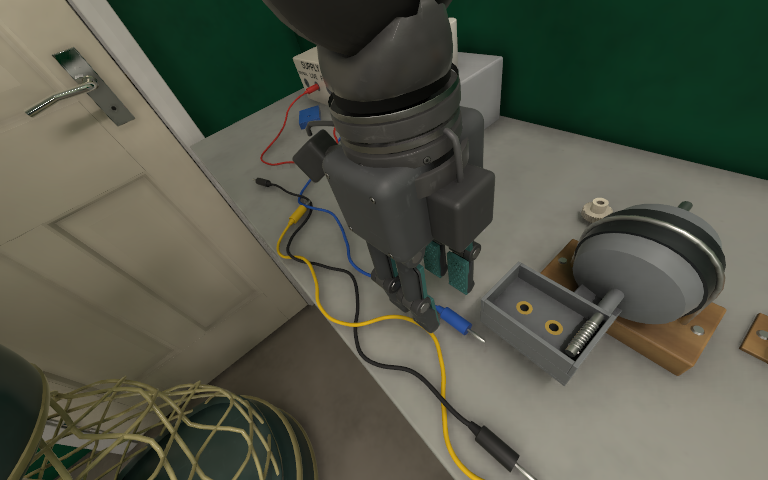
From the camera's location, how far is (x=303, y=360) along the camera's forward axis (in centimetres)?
120.3

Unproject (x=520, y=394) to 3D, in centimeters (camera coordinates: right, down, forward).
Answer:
(10.9, 12.4, 23.8)

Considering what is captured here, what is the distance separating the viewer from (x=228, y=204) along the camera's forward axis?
96.9 centimetres

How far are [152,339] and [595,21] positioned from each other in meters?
1.345

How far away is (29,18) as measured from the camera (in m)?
0.542

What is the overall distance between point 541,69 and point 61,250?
1.094 m

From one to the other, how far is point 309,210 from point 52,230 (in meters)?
0.707

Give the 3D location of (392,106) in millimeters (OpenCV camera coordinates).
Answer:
(3, -54, 121)

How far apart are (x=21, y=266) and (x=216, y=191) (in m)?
0.453

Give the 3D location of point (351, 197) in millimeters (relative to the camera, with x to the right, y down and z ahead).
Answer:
(-17, -22, 157)

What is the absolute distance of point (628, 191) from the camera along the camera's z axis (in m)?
0.350

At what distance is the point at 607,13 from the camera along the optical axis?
340 mm

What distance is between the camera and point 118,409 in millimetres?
1022

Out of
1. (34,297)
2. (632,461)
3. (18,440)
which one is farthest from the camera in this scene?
(34,297)

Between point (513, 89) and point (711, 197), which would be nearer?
point (711, 197)

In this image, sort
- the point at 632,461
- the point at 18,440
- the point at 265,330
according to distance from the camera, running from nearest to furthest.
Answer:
the point at 632,461, the point at 18,440, the point at 265,330

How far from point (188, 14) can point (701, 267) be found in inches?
41.82

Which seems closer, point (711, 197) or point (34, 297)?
point (711, 197)

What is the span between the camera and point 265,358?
1.247m

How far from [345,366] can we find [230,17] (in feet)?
3.848

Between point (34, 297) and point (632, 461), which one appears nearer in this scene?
point (632, 461)

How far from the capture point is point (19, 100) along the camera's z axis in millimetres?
585

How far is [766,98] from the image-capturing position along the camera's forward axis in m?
0.289
